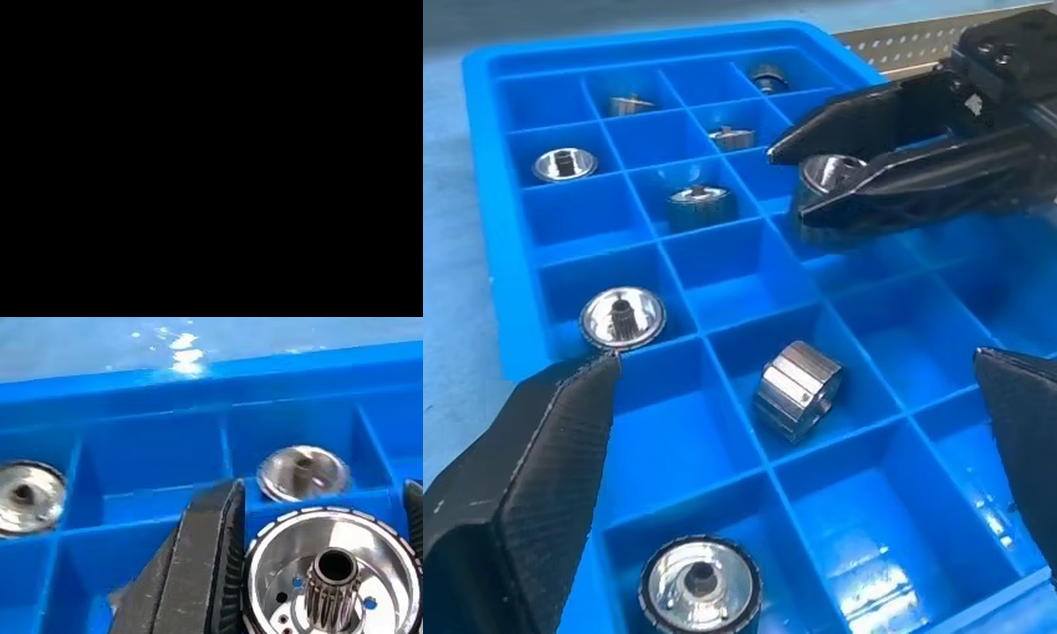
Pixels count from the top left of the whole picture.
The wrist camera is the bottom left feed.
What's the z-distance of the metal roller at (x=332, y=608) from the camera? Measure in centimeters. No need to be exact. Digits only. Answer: 8
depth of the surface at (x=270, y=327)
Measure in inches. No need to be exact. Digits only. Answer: 12
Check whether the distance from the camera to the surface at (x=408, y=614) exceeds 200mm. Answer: Nope
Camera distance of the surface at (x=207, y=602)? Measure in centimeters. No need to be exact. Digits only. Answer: 7
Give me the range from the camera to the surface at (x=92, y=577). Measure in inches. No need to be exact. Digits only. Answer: 6
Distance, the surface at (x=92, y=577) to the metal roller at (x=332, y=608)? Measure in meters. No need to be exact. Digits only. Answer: 0.10
